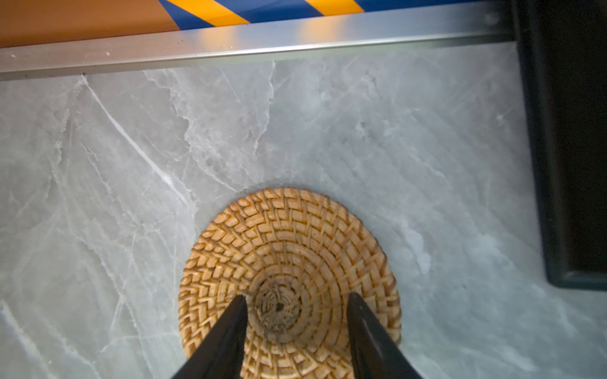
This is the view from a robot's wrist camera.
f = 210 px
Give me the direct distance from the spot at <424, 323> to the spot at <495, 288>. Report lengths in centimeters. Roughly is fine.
3 centimeters.

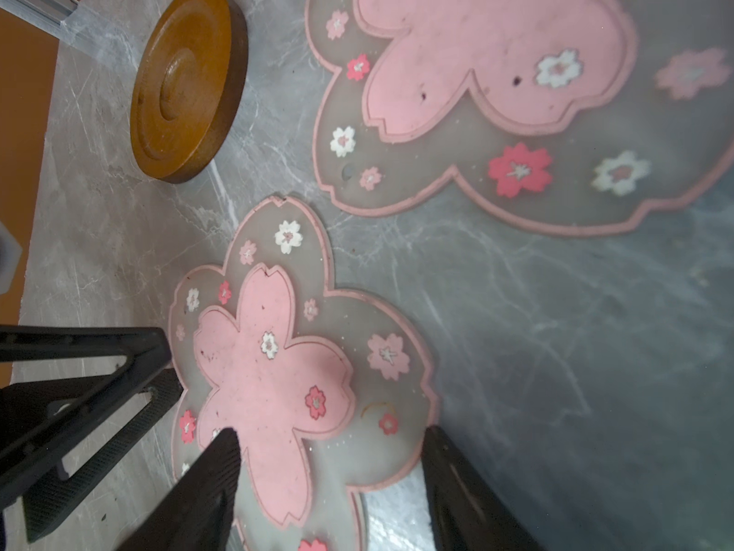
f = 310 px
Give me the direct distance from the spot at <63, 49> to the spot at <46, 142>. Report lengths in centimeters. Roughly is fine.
10 centimeters.

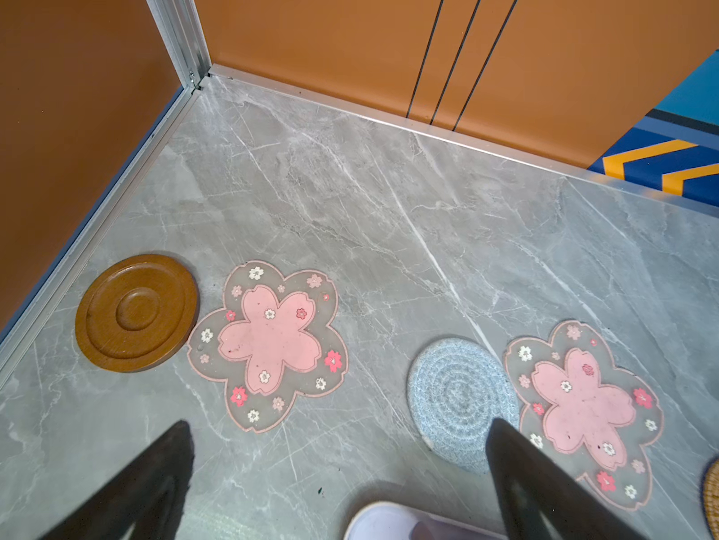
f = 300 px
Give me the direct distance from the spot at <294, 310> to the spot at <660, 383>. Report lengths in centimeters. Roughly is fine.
38 centimeters.

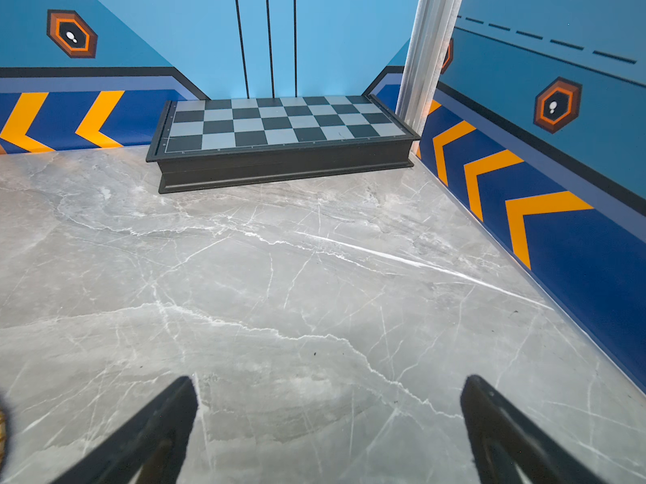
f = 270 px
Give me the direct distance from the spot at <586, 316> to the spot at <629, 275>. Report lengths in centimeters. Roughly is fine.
6 centimeters.

